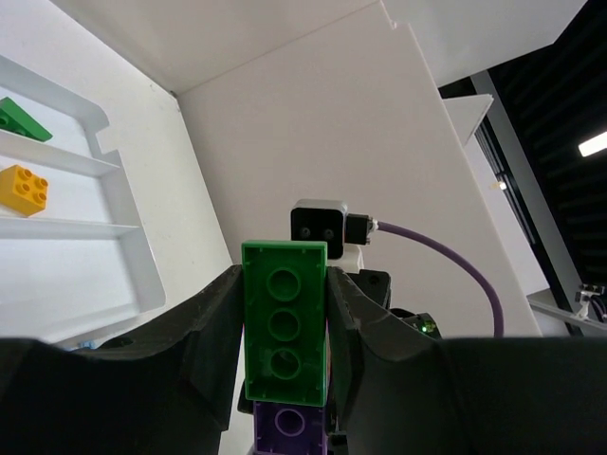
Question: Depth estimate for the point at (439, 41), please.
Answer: 1062 mm

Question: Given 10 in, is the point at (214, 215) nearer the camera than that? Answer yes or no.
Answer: no

